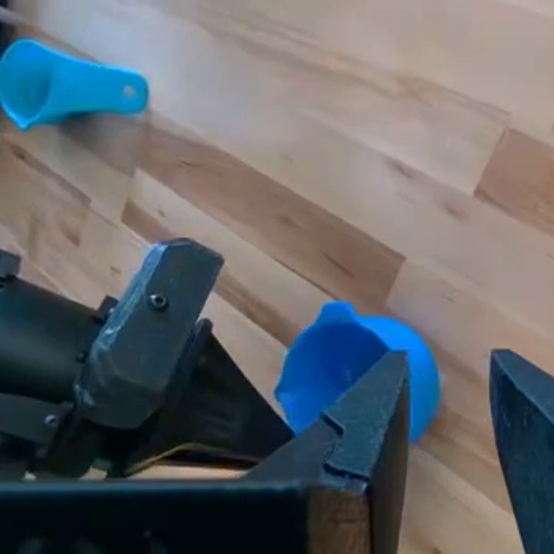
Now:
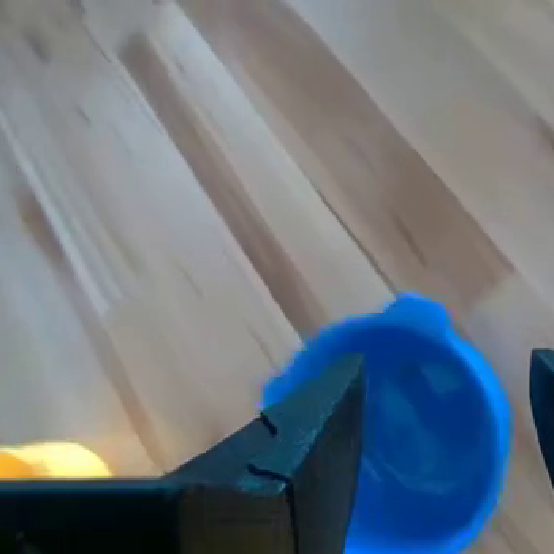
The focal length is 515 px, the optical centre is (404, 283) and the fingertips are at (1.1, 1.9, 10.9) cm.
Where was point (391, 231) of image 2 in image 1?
[325, 264]
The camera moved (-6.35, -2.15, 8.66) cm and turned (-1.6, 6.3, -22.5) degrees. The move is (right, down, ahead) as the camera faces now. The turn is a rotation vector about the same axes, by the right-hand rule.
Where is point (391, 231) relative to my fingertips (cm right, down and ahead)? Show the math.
Match in image 1: (325, 264)
Lens distortion: small
Corrected for the turn = (325, 264) rotated by (1.6, -6.3, 22.5) degrees = (284, 209)
Disparity in x = 284 - 391 = -107 px
Pixels from centre = 284 - 404 = -120 px
Depth = (focal length * move right - pixels from centre * move ahead) / disparity = (515 * (-6.35) - (-120) * 8.66) / (-107) = (-3270.25 - (-1039.2)) / (-107) = -2231.05 / (-107) = 20.9 cm
Right of the camera = (x - centre x) * depth / focal length = (391 - 404) * 20.9 / 515 = -0.5 cm
Down from the camera = (y - centre y) * depth / focal length = (231 - 283) * 20.9 / 515 = -2.1 cm
Offset = (right, down, depth) - fingertips = (-0.5, -2.1, 20.9) - (1.1, 1.9, 10.9) = (-1.6, -4.0, 10.0) cm
Between the fingers? no
